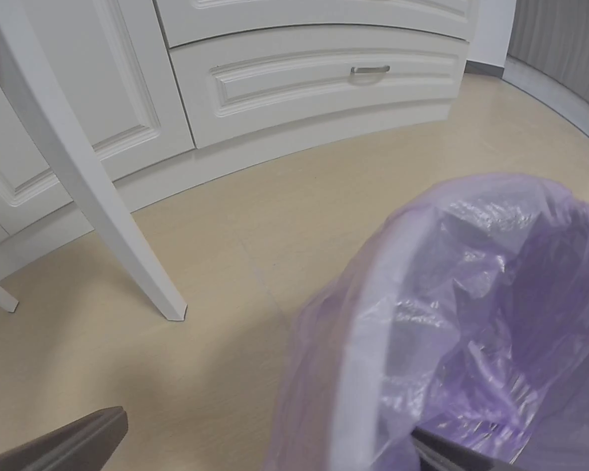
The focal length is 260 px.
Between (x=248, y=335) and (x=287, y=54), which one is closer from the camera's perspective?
(x=248, y=335)

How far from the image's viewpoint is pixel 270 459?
0.650 feet

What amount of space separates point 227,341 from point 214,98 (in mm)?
395

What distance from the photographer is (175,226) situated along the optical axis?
0.434 metres

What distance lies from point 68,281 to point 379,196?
59.4 centimetres

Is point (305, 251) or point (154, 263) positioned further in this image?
point (305, 251)

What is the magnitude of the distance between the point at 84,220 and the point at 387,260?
1.791ft

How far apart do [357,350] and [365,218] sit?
0.408 meters

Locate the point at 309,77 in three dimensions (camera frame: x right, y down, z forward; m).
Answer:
(0.039, -0.307, 0.482)

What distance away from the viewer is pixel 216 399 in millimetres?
240

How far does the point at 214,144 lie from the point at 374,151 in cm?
36.1

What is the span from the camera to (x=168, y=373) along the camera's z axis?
25.6 cm

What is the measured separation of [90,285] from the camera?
34.0 centimetres

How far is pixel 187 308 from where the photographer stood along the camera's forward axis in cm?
32.0

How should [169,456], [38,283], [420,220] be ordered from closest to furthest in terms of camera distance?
[420,220] → [169,456] → [38,283]

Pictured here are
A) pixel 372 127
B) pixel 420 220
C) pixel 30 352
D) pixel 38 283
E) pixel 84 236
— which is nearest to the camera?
pixel 420 220

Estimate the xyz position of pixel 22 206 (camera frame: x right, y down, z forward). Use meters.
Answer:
(-0.464, -0.079, 0.301)

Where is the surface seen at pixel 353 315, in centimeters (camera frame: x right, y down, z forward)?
(1.6, 2.0, 6.6)

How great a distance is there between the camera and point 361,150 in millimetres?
614

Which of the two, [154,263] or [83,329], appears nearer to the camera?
[154,263]

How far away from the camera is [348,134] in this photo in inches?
25.24

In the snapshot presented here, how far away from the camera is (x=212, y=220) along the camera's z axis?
1.455 ft

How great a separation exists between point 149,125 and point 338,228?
14.03 inches
